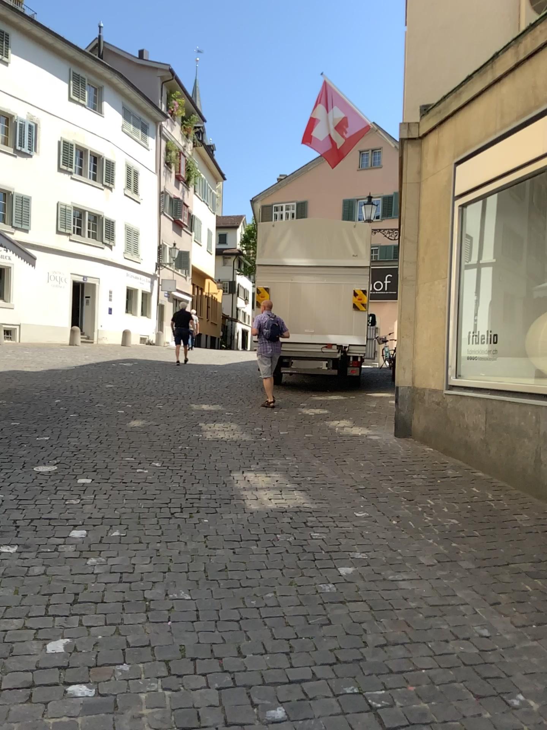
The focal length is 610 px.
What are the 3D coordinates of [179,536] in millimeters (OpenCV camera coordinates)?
(-599, 1090, 3816)

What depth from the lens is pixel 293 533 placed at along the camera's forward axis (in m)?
3.97

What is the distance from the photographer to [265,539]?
12.6 feet

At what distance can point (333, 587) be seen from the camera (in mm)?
3223

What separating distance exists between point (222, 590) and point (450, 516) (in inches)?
79.3

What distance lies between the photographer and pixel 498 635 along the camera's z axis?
2811 millimetres

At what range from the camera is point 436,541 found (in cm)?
392

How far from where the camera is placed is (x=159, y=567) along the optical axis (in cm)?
334

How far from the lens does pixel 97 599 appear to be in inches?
116

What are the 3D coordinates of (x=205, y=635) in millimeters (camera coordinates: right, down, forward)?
(-306, 1200, 2666)

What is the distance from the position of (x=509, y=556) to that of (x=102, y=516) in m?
2.64

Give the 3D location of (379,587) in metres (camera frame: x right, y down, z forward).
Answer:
(0.56, 1.20, 3.25)

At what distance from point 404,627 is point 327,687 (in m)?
0.65

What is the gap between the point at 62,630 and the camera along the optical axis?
263 cm

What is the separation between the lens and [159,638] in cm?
262
